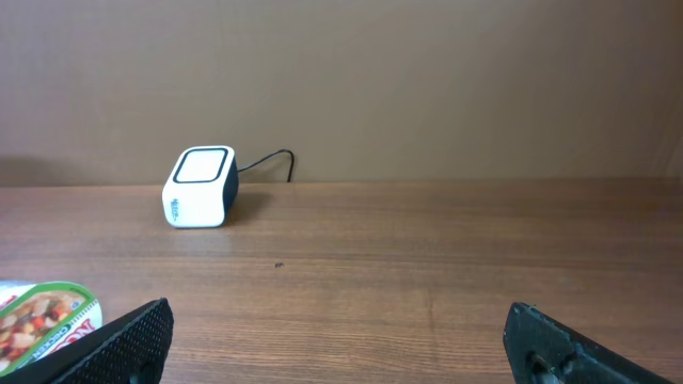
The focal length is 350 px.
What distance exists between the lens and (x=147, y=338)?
8.3 cm

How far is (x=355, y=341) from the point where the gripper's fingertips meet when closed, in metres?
0.241

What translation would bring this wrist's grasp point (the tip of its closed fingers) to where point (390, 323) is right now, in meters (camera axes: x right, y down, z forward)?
(0.050, 0.092, 0.235)

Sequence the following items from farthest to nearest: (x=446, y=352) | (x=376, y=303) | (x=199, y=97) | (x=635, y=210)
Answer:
(x=199, y=97) → (x=635, y=210) → (x=376, y=303) → (x=446, y=352)

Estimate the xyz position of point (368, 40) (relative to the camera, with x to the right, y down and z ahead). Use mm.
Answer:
(47, -232, 531)

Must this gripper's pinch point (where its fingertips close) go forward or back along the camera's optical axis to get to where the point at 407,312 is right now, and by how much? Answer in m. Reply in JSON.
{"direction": "forward", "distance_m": 0.247}

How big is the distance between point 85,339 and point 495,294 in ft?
1.209

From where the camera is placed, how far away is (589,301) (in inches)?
13.51

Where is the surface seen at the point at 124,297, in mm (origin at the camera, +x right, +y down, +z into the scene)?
(-237, 118, 380)

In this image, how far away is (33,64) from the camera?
0.589 m

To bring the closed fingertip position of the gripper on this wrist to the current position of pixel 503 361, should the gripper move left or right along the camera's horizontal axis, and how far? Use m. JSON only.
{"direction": "right", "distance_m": 0.138}

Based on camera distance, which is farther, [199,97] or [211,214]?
[199,97]

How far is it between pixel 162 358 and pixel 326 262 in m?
0.333

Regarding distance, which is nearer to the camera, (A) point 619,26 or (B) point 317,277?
(B) point 317,277

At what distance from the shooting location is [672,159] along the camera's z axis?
57.7 cm

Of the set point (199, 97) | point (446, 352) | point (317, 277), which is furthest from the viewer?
point (199, 97)

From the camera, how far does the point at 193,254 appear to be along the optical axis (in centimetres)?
44.8

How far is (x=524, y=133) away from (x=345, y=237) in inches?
14.11

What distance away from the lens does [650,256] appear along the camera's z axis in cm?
40.3

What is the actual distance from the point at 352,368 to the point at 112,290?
0.950ft

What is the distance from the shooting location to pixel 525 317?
0.278 feet

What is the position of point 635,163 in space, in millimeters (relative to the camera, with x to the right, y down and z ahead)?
(507, -46, 584)

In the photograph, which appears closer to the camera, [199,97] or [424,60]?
[424,60]

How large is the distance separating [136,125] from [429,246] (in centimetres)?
55.0

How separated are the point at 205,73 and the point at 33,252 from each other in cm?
35.7

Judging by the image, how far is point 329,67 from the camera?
21.83 inches

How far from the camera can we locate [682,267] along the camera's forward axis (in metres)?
0.384
